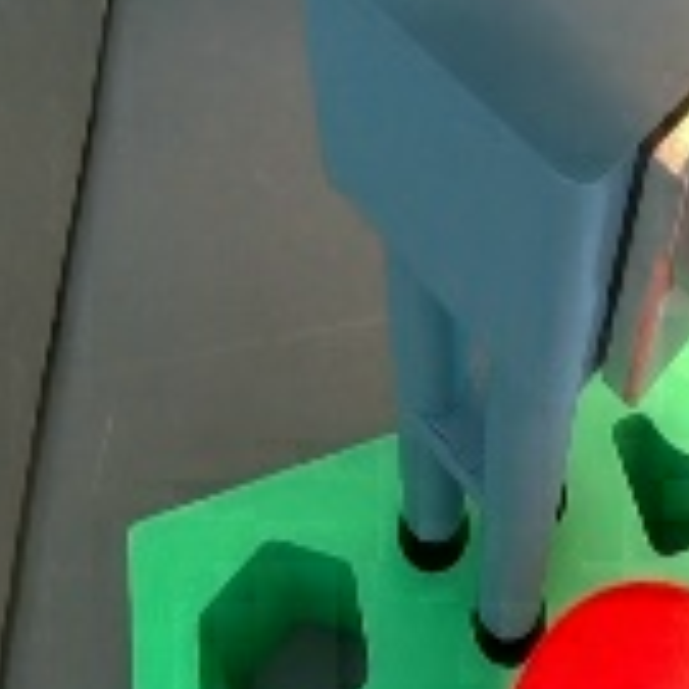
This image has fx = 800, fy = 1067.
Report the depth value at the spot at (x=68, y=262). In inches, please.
15.4 inches
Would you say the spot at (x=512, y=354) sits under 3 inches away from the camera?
No
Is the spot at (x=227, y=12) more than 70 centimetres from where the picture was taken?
No
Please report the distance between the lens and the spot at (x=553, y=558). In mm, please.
233 millimetres
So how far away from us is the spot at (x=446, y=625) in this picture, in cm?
23.1 centimetres
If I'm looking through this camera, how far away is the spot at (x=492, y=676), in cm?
22.3 centimetres
